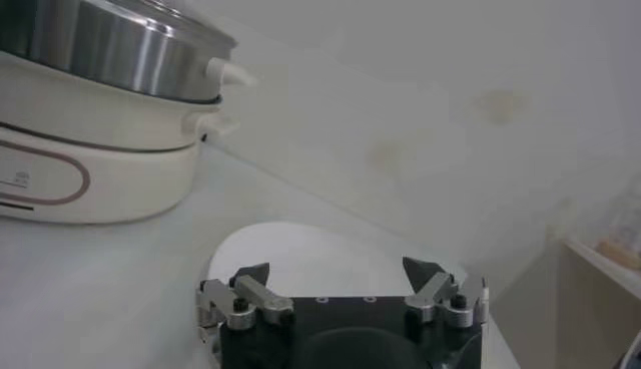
What's the range from the camera to the point at (293, 46), in centimeters? Round it. Just the number.
65

Which of the two, the steamer at (110, 45) or the bare white plate at (300, 251), is further from the camera?
bare white plate

please estimate depth for the point at (561, 101)
(in centimeters) Round it. Just the number.
59

Let me know the depth of the point at (405, 170). (in centimeters) Round it. Just the number.
67

Estimate how far from the lens the point at (193, 114) is. (in centimeters) Round it. Just the number.
35

Distance of the point at (554, 254) from the lens, in centimeters? Round it. Just the number.
67

Tell me which of the point at (612, 25) and the point at (280, 250) is more distant from the lens.
point at (612, 25)

Taking depth into account, what's the distance between the steamer at (110, 45) and the bare white plate at (300, 251), in centimeters? Round it. Just the number.
31

